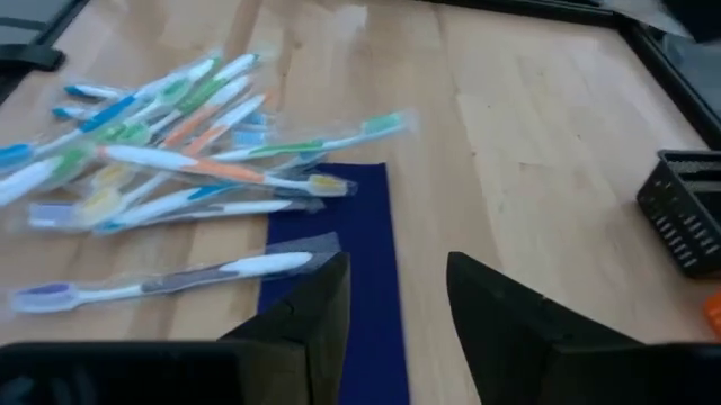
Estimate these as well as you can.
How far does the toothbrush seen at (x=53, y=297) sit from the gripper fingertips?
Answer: 22.1 cm
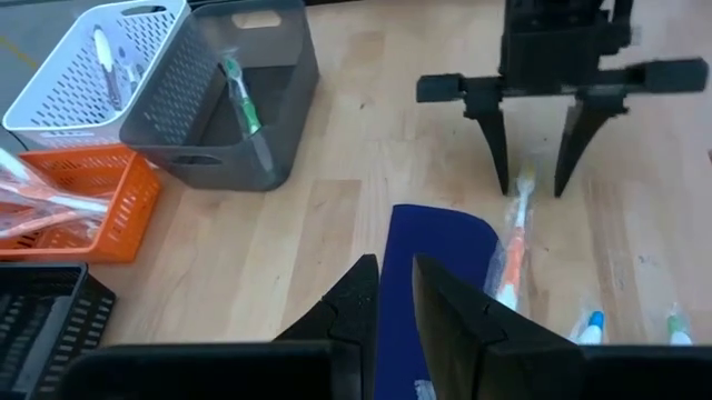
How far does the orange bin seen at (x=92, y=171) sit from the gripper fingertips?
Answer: 39.6 cm
